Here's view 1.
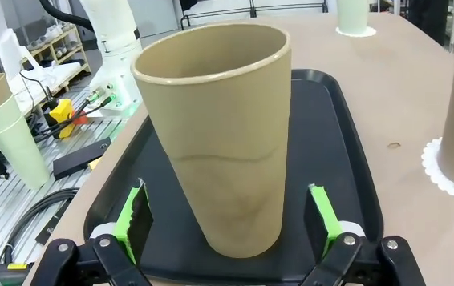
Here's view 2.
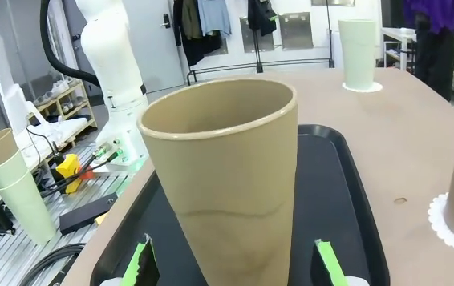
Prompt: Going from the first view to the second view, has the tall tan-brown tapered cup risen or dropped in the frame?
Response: Dropped

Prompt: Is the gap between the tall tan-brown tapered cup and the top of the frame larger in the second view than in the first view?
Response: Yes

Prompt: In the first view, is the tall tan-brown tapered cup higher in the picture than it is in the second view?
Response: Yes

